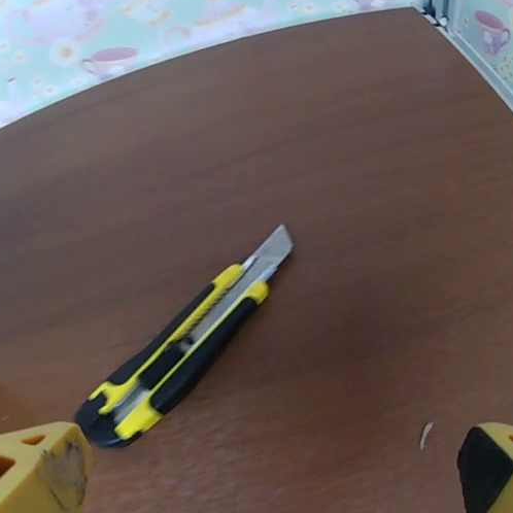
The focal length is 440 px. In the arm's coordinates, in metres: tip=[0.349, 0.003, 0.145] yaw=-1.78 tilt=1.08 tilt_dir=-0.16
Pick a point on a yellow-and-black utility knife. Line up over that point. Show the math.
Yellow-and-black utility knife: at (183, 345)
Spot straight below the gripper: (312, 471)
Error right in the image ≈ -0.070 m
Error up in the image ≈ 0.072 m
Image right, in the arm's axes = (cos(yaw), sin(yaw)) = (cos(-1.78), sin(-1.78)) = (-0.208, -0.978)
Image up, in the arm's axes = (-sin(yaw), cos(yaw)) = (0.978, -0.208)
Move = error right × image right + error up × image up = -0.070 × (-0.208, -0.978) + 0.072 × (0.978, -0.208) = (0.085, 0.053) m
New position = tip + move = (0.349, 0.003) + (0.085, 0.053) = (0.434, 0.056) m
Distance to move = √(0.085² + 0.053²) = 0.100 m
Lined up to begin with (within 0.02 m)? 0.100 ≥ 0.02, so no
